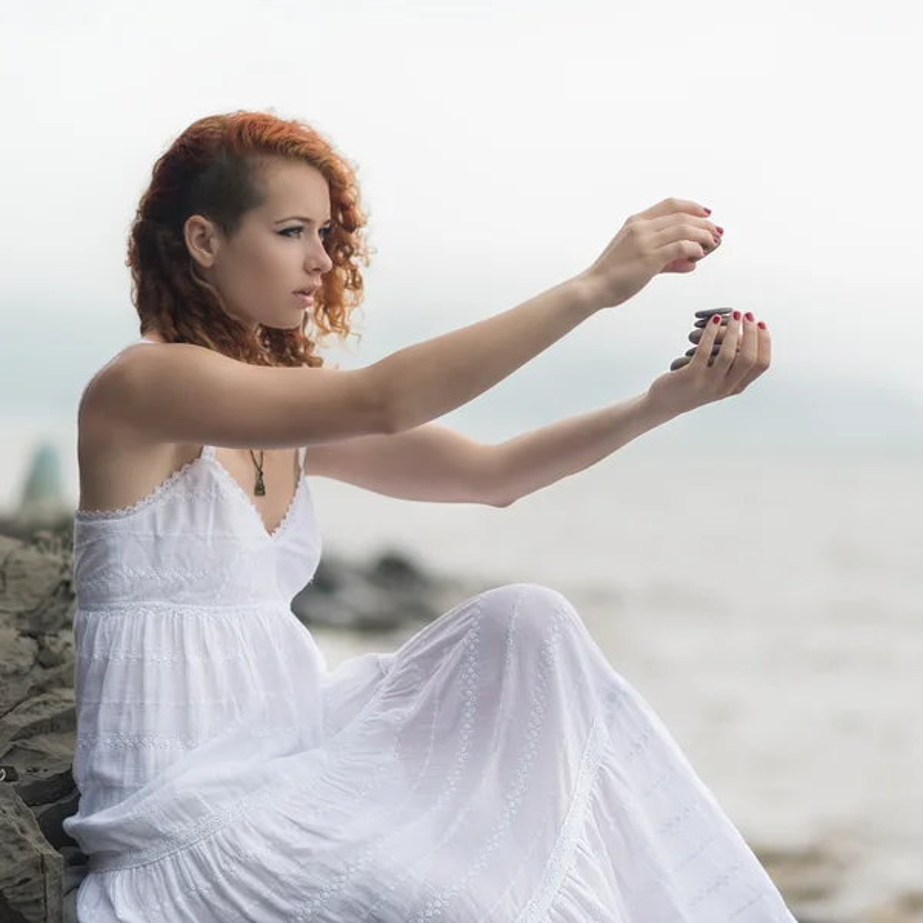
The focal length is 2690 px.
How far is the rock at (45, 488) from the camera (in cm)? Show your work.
Opposite edges: (50, 442), (32, 523)
True span ≈ 26.1 cm
Apparent span = √((50 − 32)² + (523 − 442)²) = 83 px
Depth = focal length × true span ÷ apparent span = 2690 × 26.1 ÷ 83 = 845.9 cm
